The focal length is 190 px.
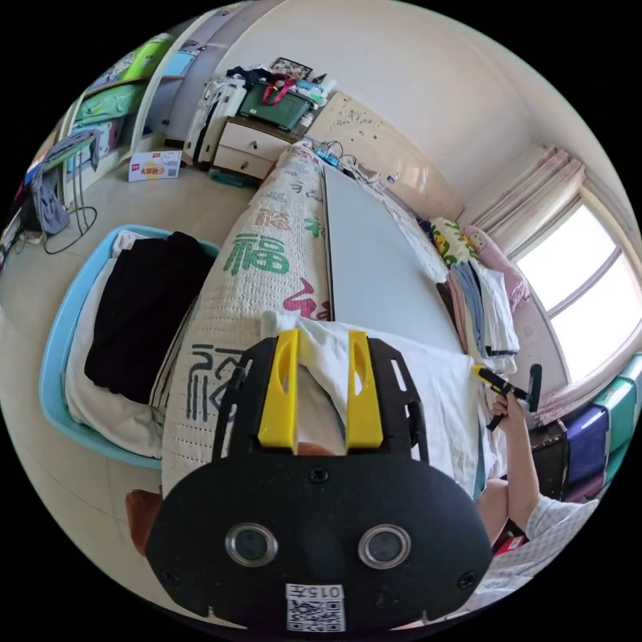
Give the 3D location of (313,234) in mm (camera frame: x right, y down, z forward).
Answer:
(-25, -210, 396)

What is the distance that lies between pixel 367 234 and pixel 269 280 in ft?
1.375

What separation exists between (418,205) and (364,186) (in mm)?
1164

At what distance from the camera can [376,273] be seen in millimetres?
418

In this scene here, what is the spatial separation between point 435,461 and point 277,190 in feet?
2.397

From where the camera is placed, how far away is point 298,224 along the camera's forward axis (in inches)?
15.37

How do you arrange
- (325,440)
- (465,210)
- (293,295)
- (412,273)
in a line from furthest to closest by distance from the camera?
1. (465,210)
2. (412,273)
3. (293,295)
4. (325,440)

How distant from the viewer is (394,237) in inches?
28.69

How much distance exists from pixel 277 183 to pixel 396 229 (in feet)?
2.098

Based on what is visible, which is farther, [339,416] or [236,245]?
[236,245]

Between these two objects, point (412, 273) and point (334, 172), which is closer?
point (412, 273)

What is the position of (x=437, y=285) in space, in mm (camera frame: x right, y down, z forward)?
(489, -180, 715)

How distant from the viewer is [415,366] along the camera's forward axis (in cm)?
29.8

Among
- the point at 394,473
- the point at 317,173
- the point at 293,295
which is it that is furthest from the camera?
the point at 317,173

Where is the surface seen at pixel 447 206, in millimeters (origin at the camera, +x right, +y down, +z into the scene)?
(1634, -1592, 1862)

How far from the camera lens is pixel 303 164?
75.2 cm

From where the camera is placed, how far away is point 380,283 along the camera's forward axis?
1.318 ft

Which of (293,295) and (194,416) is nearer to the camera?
(194,416)

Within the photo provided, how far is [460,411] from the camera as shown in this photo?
31.6cm

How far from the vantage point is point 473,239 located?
1.349 metres

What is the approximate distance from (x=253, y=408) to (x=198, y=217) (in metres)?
1.349

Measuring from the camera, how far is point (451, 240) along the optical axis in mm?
1368

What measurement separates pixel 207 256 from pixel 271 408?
531mm
